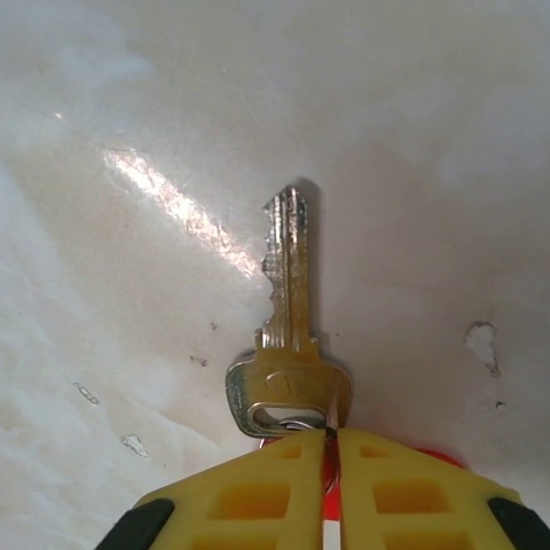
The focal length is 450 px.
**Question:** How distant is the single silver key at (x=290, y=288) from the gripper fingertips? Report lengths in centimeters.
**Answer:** 4 cm

